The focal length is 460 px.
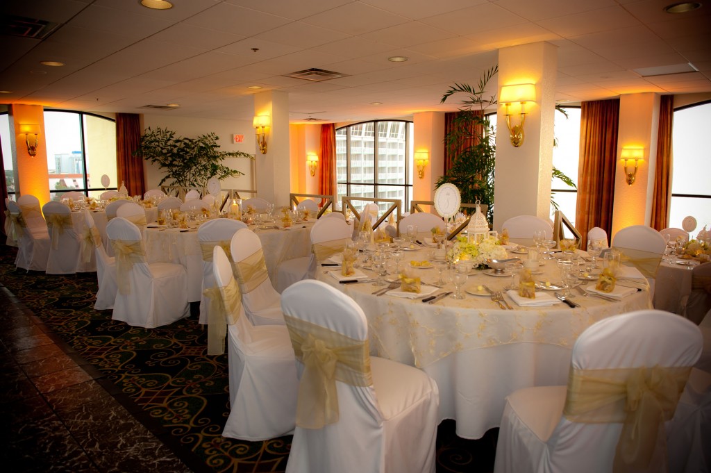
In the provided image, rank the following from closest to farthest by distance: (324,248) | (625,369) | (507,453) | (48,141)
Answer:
(625,369) < (507,453) < (324,248) < (48,141)

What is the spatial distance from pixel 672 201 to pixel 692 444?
28.2ft

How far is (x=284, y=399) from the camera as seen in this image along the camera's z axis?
9.08 ft

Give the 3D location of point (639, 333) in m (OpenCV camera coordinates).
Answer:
(1.00, 0.34, 1.63)

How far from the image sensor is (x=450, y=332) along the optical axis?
2461 mm

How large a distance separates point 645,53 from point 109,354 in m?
6.55

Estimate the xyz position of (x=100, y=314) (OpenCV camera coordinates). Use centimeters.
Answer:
(-284, 87, 517)

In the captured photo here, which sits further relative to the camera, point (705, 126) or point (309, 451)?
point (705, 126)

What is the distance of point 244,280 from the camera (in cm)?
326

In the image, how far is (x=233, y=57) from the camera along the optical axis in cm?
572

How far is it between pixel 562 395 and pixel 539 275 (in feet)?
3.53

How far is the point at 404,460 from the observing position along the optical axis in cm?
215

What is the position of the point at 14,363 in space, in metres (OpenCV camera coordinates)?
(-2.84, 1.06, 3.86)

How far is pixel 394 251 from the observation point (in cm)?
335

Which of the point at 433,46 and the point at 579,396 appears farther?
the point at 433,46

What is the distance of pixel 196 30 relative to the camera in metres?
4.57

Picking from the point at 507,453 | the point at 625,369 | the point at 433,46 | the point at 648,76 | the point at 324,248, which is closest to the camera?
the point at 625,369

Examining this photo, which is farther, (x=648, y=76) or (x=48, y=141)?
(x=48, y=141)

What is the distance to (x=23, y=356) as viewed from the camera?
13.1 feet

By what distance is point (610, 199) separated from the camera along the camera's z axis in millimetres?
9297

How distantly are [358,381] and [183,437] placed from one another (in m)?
1.51

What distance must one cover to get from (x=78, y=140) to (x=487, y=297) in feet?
39.8

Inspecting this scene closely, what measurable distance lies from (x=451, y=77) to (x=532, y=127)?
232 centimetres
